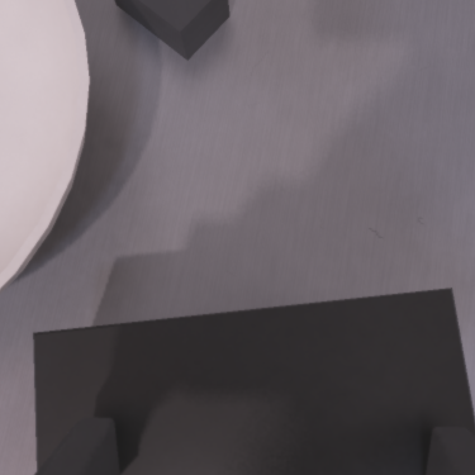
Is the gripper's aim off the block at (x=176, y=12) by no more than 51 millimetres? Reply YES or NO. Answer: NO
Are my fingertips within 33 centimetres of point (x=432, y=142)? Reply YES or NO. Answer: YES
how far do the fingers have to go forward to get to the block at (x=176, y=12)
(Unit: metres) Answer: 0.096 metres
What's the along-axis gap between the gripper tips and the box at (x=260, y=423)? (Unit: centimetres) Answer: 0.8 centimetres
